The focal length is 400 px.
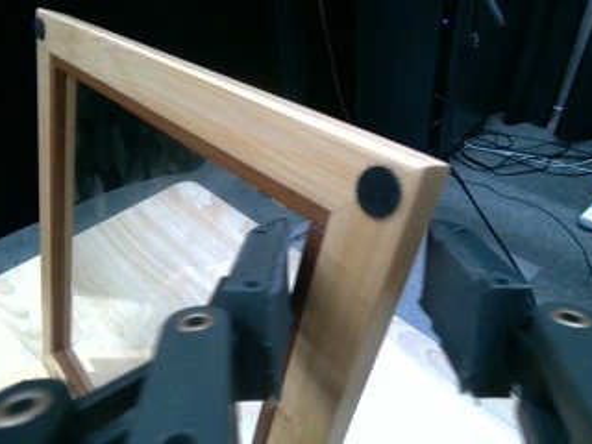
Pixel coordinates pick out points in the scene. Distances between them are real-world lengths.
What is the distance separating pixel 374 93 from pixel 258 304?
152.1cm

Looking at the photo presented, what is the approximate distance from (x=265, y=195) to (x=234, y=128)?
0.69 inches

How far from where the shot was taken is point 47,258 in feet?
0.84

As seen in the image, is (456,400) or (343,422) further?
(456,400)

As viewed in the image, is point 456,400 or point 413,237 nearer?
point 413,237

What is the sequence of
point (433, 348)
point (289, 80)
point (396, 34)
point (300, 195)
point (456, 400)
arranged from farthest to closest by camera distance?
point (289, 80) > point (396, 34) > point (433, 348) > point (456, 400) > point (300, 195)

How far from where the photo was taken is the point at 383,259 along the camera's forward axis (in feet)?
0.23

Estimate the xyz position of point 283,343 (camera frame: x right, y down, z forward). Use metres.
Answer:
(-0.002, 0.025, 0.082)

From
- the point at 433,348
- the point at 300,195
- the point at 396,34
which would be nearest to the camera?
the point at 300,195

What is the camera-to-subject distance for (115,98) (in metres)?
0.17

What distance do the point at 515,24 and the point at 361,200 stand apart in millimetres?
1874

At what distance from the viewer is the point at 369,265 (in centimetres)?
7.2

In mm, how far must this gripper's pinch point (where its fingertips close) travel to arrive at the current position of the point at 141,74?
89

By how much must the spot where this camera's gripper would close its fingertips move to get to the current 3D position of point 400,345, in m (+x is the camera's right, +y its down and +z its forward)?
(0.077, 0.104, 0.242)

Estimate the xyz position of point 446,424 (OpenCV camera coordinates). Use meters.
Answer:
(0.115, 0.155, 0.299)

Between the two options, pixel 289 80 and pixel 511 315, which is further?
pixel 289 80

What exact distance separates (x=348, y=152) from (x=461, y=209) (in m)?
1.50

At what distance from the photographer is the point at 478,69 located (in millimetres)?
1460

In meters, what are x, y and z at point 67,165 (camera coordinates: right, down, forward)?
(-0.124, -0.031, 0.226)

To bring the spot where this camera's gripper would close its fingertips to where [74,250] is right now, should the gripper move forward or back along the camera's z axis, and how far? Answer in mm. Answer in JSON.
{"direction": "forward", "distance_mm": 133}

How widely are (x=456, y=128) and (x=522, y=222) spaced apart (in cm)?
45.3

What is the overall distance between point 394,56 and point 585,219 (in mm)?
853

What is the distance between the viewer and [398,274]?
0.07m

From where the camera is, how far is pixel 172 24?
1.28m

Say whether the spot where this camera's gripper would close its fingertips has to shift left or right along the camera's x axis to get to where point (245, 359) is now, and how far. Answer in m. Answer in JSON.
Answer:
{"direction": "left", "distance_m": 0.026}

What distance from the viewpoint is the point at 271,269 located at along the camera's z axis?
7.8cm

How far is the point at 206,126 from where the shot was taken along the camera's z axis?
0.10 metres
